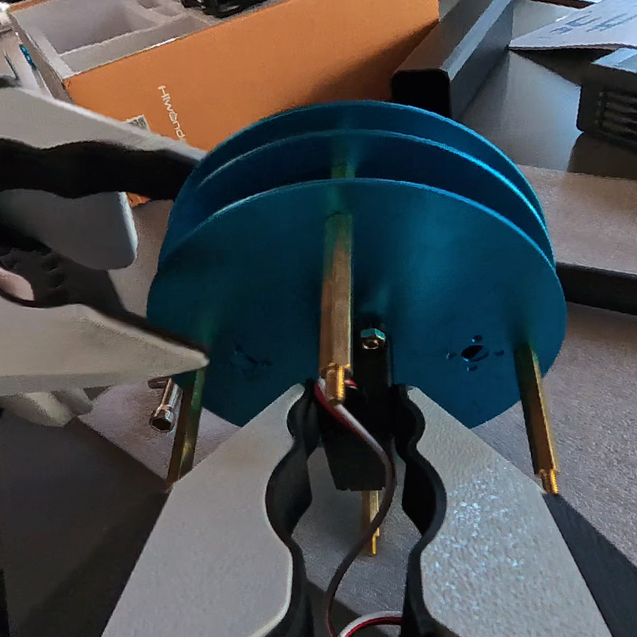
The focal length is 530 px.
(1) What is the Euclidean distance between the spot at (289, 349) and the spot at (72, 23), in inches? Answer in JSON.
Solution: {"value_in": 24.1}
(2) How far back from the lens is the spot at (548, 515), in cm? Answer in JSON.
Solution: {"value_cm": 8.1}
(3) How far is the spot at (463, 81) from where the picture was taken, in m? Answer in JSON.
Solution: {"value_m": 0.414}
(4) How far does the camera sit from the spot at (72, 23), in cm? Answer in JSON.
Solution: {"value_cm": 64.0}
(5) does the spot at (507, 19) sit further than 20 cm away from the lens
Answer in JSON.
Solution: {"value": true}
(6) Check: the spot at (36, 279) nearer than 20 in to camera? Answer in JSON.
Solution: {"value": true}
